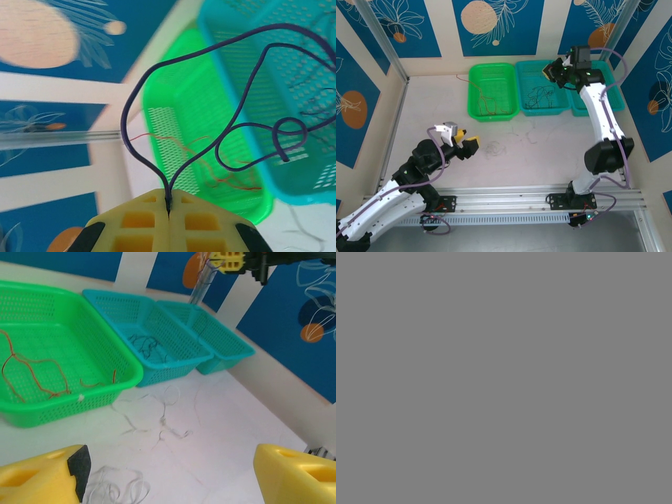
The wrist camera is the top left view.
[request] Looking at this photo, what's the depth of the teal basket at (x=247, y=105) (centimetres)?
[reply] That's 31.4cm.
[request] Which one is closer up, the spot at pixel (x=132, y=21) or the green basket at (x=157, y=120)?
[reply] Closer: the spot at pixel (x=132, y=21)
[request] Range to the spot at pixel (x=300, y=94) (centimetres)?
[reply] Roughly 32.8cm.
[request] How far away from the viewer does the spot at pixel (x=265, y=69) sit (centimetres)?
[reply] About 36.6cm.
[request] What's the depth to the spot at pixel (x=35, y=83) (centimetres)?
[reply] Close to 49.6cm.
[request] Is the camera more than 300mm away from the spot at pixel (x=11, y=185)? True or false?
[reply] True.
